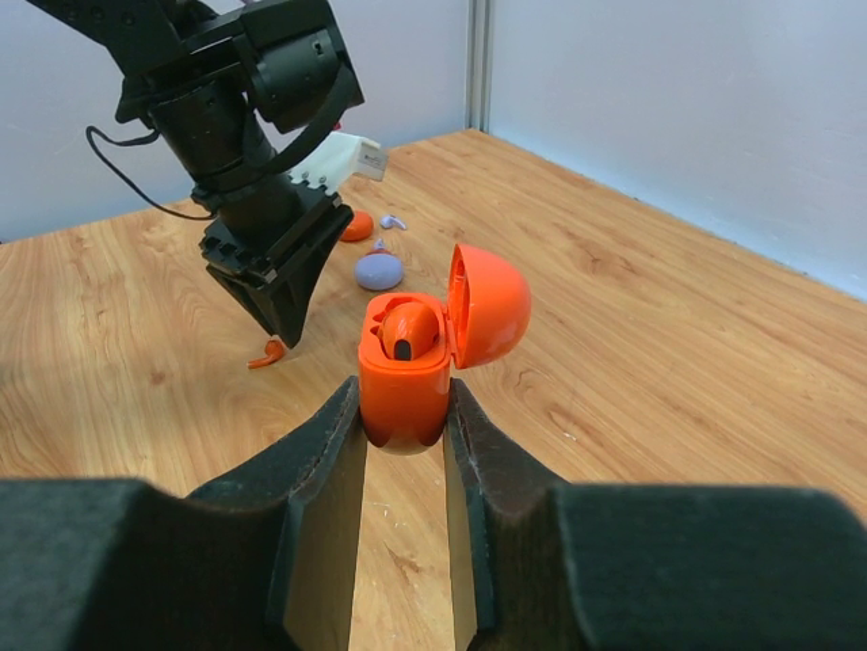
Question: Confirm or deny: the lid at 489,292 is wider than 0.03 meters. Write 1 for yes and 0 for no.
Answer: 0

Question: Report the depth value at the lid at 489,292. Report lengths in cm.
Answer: Roughly 10.9 centimeters.

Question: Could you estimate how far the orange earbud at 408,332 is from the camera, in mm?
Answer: Its depth is about 111 millimeters.

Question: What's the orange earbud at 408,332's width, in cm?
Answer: About 1.3 centimeters, judging by the image.

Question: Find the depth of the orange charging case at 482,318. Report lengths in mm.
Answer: Maybe 107 millimeters.

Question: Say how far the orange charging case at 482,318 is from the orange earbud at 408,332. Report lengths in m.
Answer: 0.016 meters or so.

